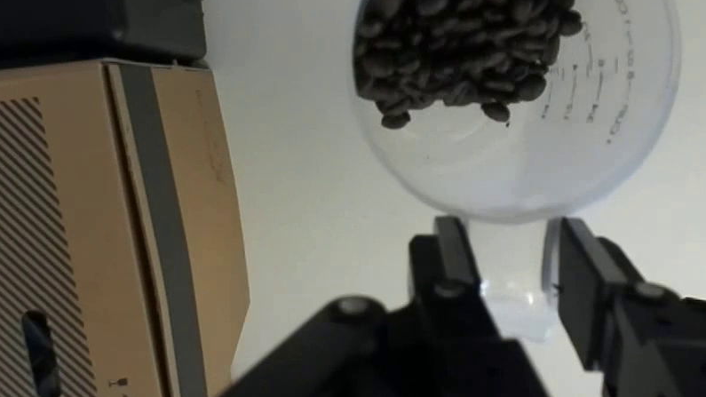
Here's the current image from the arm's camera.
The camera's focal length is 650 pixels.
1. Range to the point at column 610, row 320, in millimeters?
Its depth is about 134 mm.
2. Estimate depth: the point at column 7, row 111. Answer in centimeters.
I'd estimate 60.1 cm.
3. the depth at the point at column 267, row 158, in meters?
It's about 1.139 m away.
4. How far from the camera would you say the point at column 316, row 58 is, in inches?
Depth: 43.2 in.
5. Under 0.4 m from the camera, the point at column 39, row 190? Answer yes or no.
No.
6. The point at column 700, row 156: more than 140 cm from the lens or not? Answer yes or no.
No.
